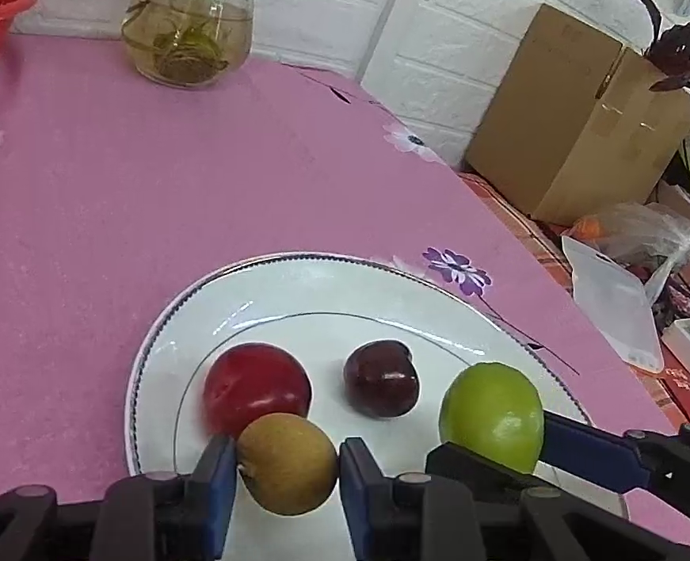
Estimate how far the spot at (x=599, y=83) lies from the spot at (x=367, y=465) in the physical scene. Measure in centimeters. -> 63.6
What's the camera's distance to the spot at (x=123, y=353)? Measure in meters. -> 0.218
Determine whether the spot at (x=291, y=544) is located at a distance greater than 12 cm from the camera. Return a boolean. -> true
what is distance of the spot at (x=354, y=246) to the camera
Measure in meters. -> 0.347
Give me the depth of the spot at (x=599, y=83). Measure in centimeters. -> 61.8
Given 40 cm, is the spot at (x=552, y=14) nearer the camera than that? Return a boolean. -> false
